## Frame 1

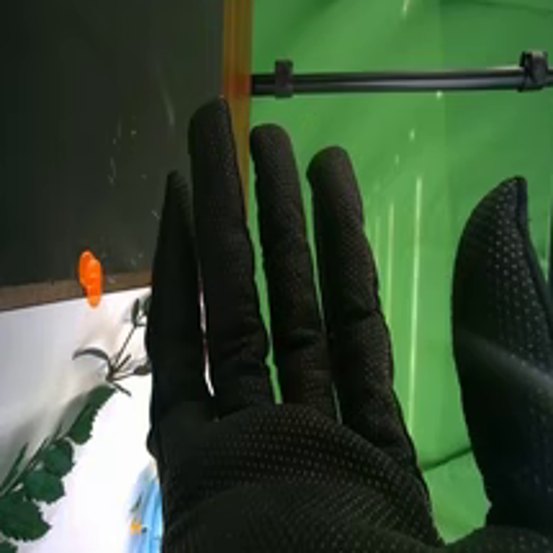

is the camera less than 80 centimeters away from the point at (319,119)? no
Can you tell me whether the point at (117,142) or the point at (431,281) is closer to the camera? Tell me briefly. The point at (117,142), it seems.
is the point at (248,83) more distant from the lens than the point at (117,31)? yes
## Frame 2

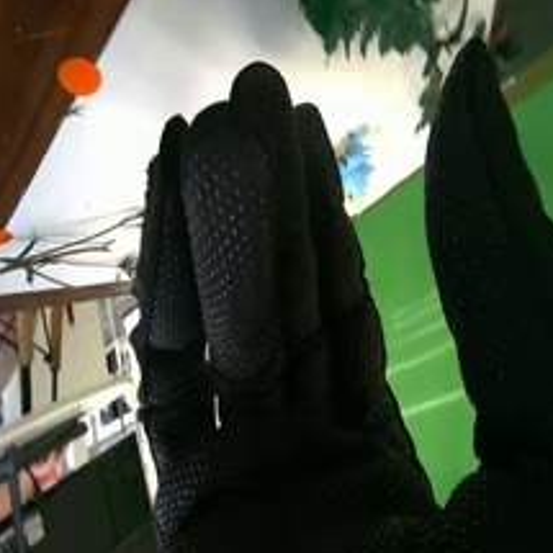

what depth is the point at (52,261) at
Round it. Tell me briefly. About 20 centimeters.
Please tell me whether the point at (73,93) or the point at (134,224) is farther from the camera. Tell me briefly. The point at (134,224) sits farther back.
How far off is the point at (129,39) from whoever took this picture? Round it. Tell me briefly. I'd say 11 centimeters.
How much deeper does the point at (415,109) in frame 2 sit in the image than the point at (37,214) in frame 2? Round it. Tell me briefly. About 11 centimeters.
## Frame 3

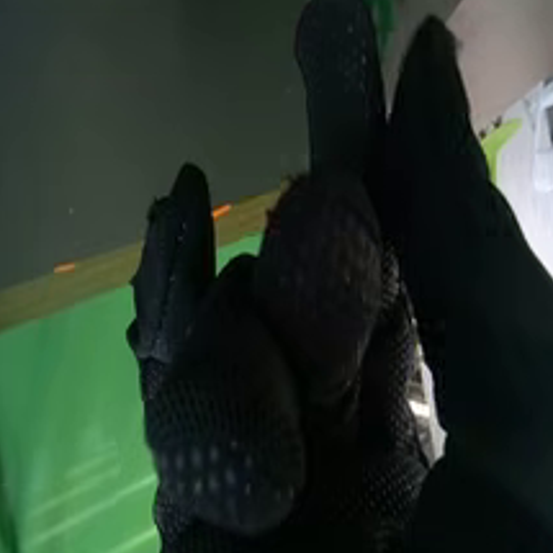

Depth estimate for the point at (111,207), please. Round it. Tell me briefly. Depth: 23 centimeters.
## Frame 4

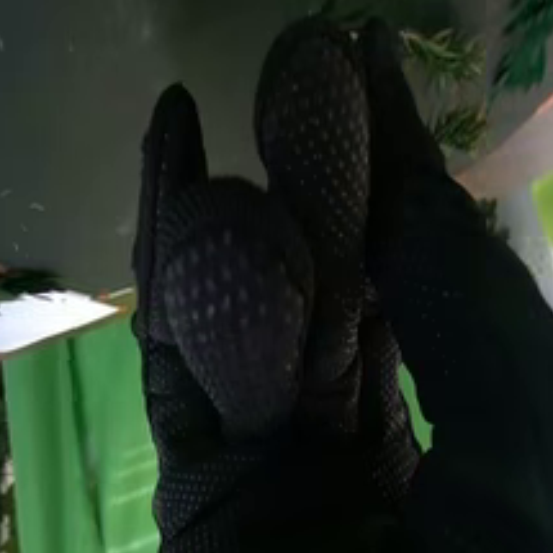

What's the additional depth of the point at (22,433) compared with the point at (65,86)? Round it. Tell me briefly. That's about 109 centimeters.
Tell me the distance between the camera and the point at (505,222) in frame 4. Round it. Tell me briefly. I'd estimate 252 centimeters.
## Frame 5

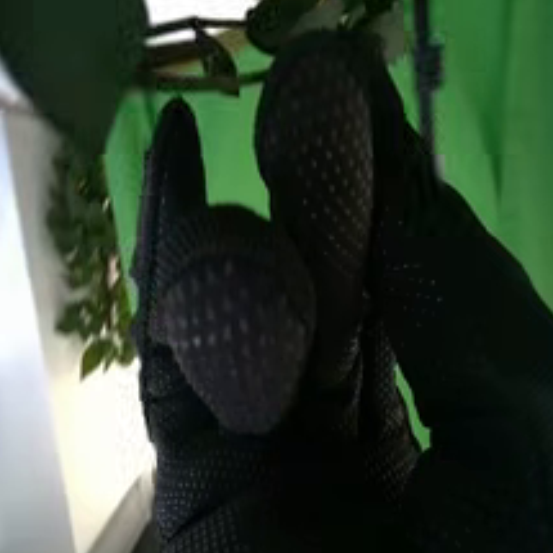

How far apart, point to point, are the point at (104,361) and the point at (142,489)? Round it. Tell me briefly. About 113 centimeters, straight-line.
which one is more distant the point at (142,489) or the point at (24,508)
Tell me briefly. The point at (142,489), it's more distant.
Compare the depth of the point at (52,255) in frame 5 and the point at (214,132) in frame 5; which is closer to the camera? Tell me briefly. It's the point at (214,132) in frame 5.
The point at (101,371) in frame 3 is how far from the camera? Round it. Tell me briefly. Roughly 116 centimeters from the viewpoint.
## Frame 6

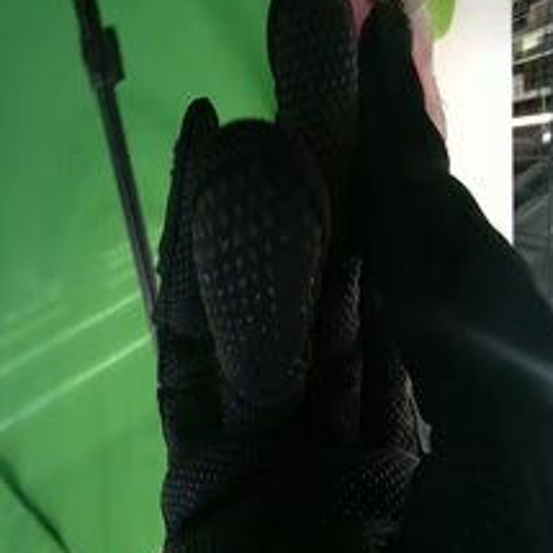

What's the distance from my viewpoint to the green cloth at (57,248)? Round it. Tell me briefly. Around 101 centimeters.
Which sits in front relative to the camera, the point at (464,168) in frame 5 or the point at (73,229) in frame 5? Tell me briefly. That would be the point at (464,168) in frame 5.
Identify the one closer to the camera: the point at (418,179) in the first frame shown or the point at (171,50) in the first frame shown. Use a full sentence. The point at (171,50) in the first frame shown is closer to the camera.
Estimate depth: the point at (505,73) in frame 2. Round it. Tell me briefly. Around 29 centimeters.
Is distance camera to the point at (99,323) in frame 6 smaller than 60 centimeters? no
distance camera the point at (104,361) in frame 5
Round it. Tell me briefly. It's roughly 287 centimeters from the lens.
